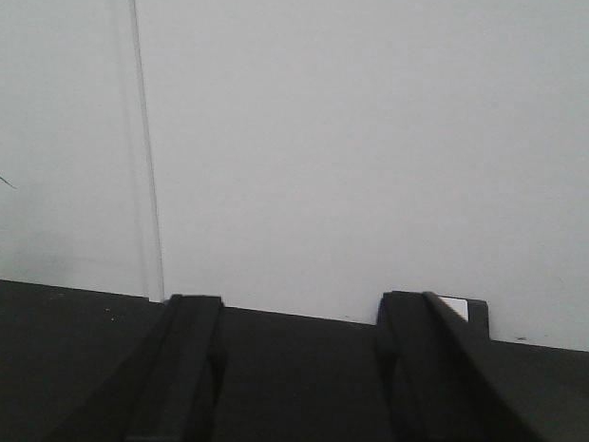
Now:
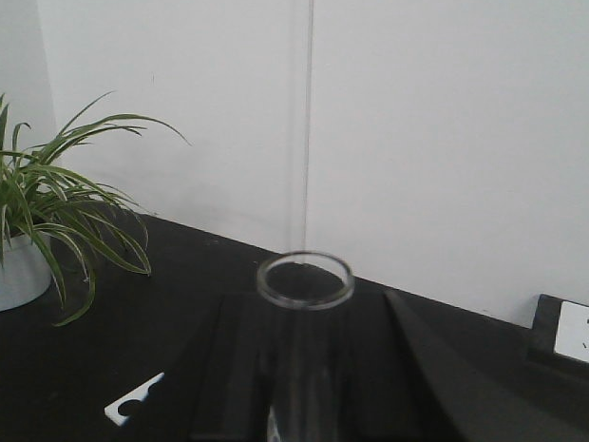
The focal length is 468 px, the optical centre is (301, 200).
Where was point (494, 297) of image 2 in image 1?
[353, 303]
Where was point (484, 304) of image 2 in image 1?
[346, 311]
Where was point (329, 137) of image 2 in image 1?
[173, 164]
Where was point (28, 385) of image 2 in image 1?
out of view
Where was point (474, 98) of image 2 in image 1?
[306, 113]
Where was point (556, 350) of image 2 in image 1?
hidden
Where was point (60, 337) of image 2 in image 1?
out of view
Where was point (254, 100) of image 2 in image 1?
[86, 133]
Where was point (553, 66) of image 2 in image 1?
[369, 78]
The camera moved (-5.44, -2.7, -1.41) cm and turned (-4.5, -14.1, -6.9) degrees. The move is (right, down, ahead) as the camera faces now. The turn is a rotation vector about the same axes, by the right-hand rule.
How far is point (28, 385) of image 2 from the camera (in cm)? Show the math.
Same point in image 1: out of view, so can't triangulate
Depth ≈ 61.3 cm
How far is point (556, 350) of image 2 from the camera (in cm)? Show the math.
Same point in image 1: hidden, so can't triangulate
Depth ≈ 67.2 cm
